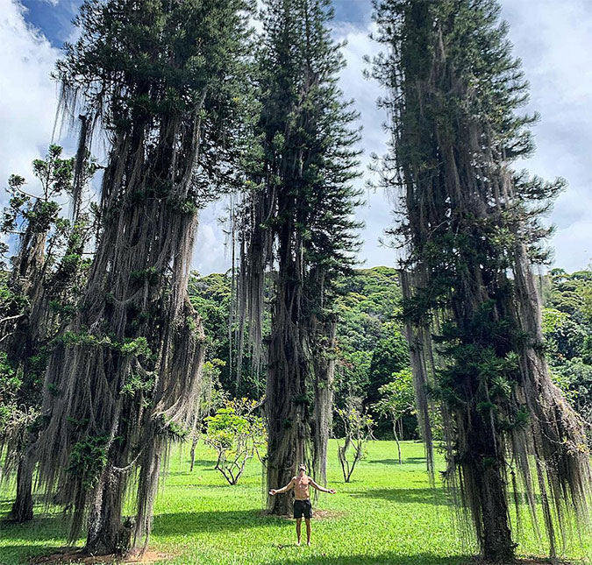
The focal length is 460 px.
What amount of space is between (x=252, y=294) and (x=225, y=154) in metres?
3.39

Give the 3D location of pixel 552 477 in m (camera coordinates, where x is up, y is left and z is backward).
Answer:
(-2.76, -3.63, -6.48)

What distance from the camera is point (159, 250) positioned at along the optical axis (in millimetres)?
8656

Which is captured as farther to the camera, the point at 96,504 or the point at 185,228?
the point at 185,228

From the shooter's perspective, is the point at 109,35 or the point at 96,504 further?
the point at 109,35

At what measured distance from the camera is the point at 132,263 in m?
8.38

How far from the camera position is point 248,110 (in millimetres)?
10000

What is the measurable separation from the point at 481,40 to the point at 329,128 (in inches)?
207

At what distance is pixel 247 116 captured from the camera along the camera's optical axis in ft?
32.8

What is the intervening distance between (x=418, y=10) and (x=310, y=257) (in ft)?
20.0

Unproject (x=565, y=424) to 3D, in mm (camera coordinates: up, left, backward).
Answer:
(-2066, -3916, -6676)

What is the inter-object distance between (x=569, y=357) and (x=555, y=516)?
29.3 metres

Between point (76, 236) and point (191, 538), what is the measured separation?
7.17 metres

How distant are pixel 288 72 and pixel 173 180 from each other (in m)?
6.06

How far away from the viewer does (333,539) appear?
9039 millimetres

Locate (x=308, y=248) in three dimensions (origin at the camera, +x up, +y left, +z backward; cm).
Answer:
(96, -34, -1286)

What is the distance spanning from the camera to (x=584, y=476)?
21.1ft

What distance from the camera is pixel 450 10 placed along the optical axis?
27.9 ft

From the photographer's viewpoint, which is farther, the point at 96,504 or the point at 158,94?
the point at 158,94

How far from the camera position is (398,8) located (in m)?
9.23

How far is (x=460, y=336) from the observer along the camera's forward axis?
7473mm
